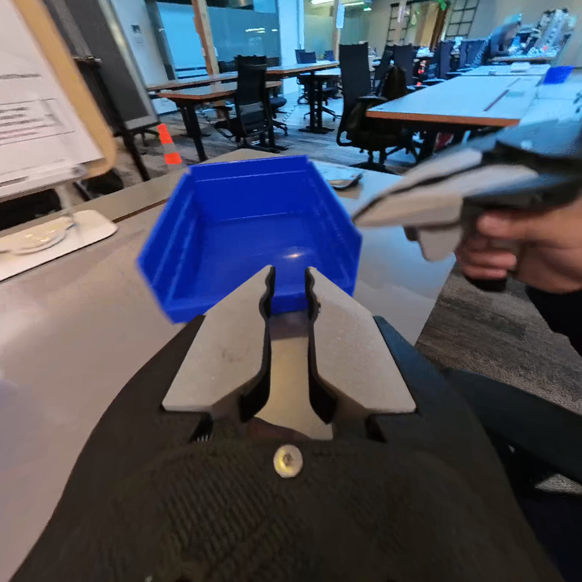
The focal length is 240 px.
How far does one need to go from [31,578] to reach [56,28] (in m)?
0.984

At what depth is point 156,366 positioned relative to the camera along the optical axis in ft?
0.243

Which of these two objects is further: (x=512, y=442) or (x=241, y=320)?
(x=512, y=442)

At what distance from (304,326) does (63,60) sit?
0.494 metres

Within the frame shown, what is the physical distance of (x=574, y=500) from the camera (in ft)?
0.767

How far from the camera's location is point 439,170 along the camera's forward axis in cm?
17.2

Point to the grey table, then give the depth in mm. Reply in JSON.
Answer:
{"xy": [78, 315], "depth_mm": 319}

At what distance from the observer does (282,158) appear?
0.432m

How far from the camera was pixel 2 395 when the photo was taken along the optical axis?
0.244m

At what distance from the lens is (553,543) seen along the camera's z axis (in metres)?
0.198

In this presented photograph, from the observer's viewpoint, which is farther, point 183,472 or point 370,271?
point 370,271

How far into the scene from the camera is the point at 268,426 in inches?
8.40

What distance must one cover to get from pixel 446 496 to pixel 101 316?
38.5cm

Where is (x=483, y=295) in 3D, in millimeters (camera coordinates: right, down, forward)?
(1062, 23, 1351)

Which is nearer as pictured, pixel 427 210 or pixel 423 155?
pixel 427 210

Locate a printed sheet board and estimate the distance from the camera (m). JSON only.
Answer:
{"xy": [41, 104], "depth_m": 0.335}

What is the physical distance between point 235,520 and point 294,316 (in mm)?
260

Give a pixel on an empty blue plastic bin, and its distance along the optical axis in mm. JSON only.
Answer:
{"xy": [252, 239], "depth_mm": 430}

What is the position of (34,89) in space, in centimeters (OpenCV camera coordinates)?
(-34.4, -27.0, 32.7)

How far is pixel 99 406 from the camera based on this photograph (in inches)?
9.14
